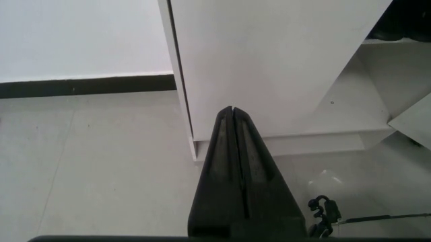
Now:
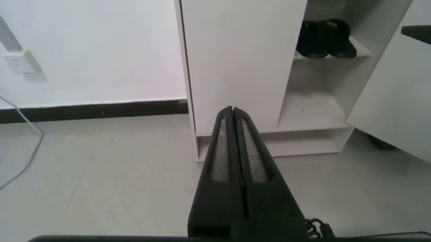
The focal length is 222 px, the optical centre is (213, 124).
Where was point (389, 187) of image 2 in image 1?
[421, 197]
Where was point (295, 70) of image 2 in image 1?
hidden
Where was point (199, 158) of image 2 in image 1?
[197, 158]
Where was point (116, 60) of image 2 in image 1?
[79, 22]
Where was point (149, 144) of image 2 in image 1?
[135, 134]
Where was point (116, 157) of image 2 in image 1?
[94, 152]
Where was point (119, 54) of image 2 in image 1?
[81, 13]
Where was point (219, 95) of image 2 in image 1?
[229, 96]
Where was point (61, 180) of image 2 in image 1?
[27, 183]
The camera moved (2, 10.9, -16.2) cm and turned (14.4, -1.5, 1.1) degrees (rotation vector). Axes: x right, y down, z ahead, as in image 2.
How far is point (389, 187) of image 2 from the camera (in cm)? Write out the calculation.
In image 1: (421, 197)
Lens distortion: small
With the camera's turn undone = (421, 197) rotated by (-14.4, 1.5, -1.1) degrees = (462, 264)
Disparity in y = 264 - 187 = 77 px
Pixels from centre = 264 - 124 = 140 px
Depth = (focal length × move down - pixels from centre × move ahead) / disparity = (222 × 10.9 - 140 × (-16.2)) / 77 = (2419.8 - (-2268)) / 77 = 4687.8 / 77 = 60.9 cm
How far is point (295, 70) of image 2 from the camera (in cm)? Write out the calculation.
In image 1: hidden, so can't triangulate
Depth by eye ≈ 74.4 cm
